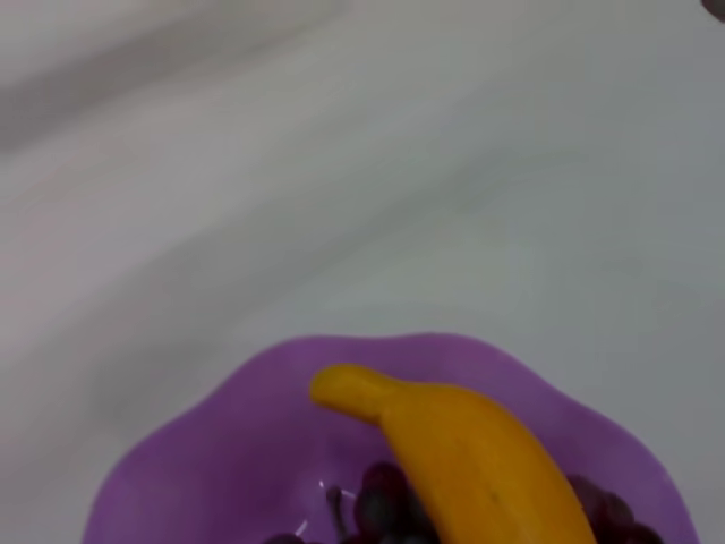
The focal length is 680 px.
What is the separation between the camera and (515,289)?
0.35 meters

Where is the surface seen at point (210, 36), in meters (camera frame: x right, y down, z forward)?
(-0.108, -0.160, 0.468)

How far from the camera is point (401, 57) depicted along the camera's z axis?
0.46m

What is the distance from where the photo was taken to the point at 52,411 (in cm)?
31.6

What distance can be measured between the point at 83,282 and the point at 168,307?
0.05 metres

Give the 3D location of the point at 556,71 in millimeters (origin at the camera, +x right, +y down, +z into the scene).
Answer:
(121, -131, 448)

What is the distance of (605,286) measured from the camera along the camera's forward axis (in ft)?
1.16

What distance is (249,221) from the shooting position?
37.8 centimetres

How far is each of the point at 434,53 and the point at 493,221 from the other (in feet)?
0.47

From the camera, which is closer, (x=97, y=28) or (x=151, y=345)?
(x=151, y=345)

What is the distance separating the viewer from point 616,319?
0.34 meters

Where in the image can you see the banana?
[476,455]

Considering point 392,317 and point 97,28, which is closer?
point 392,317

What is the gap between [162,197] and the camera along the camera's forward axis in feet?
1.27

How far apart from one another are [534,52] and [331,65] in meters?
0.14

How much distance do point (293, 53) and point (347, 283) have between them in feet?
0.61

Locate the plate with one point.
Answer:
[193,466]

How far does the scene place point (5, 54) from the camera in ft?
1.50

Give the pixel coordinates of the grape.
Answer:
(385,501)
